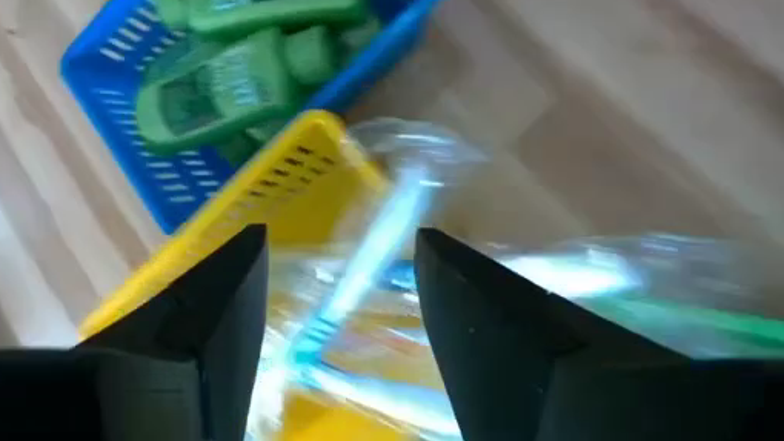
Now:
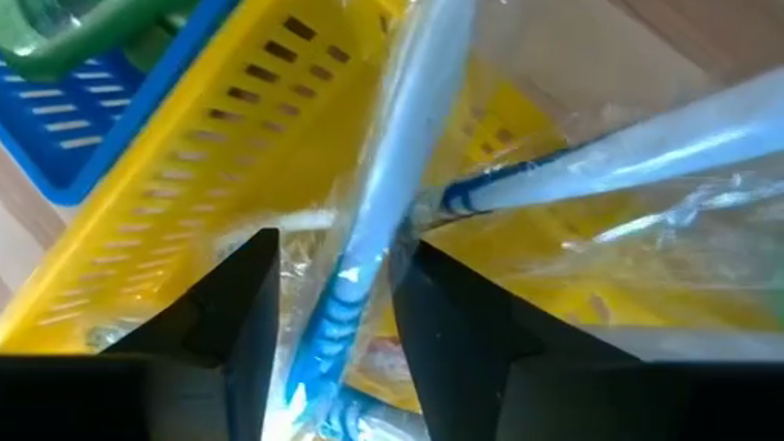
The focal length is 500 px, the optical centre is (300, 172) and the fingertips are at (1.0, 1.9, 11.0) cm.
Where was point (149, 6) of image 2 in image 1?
[237, 127]
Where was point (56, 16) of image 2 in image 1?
[184, 125]
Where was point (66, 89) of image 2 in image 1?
[175, 163]
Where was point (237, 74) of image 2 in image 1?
[267, 173]
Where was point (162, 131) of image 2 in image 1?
[221, 201]
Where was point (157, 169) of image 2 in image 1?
[214, 222]
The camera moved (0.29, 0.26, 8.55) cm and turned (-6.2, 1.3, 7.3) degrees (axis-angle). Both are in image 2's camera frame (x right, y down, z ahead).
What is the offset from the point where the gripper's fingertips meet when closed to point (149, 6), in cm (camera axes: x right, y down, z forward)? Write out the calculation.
In image 1: (237, 127)
Lens distortion: small
Corrected for the turn = (237, 127) rotated by (6.2, -1.3, -7.3) degrees = (216, 81)
Parallax in y = 81 - 6 = 75 px
Pixels from centre = 81 - 172 = -91 px
Depth = (focal length · move down - pixels from centre · move ahead) / parallax = (500 · 0.26 - (-91) · 8.55) / 75 = (130 - (-778.05)) / 75 = 908.05 / 75 = 12.1 cm
Right of the camera = (x - centre x) · depth / focal length = (149 - 300) · 12.1 / 500 = -3.7 cm
Down from the camera = (y - centre y) · depth / focal length = (6 - 172) · 12.1 / 500 = -4.0 cm
From the fingertips = (right, down, depth) - fingertips = (-3.7, -4.0, 12.1) - (1.0, 1.9, 11.0) = (-4.7, -5.9, 1.1) cm
Would the fingertips close on that exact spot? no
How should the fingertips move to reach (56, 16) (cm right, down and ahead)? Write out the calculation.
In image 1: (184, 125)
Lens distortion: small
Corrected for the turn = (184, 125) rotated by (6.2, -1.3, -7.3) degrees = (162, 86)
Parallax in x = 162 - 56 = 106 px
Pixels from centre = 162 - 300 = -138 px
Depth = (focal length · move right - pixels from centre · move ahead) / parallax = (500 · 0.29 - (-138) · 8.55) / 106 = (145 - (-1179.9)) / 106 = 1324.9 / 106 = 12.5 cm
Right of the camera = (x - centre x) · depth / focal length = (56 - 300) · 12.5 / 500 = -6.1 cm
Down from the camera = (y - centre y) · depth / focal length = (16 - 172) · 12.5 / 500 = -3.9 cm
From the fingertips = (right, down, depth) - fingertips = (-6.1, -3.9, 12.5) - (1.0, 1.9, 11.0) = (-7.1, -5.8, 1.5) cm
Would the fingertips close on that exact spot? no
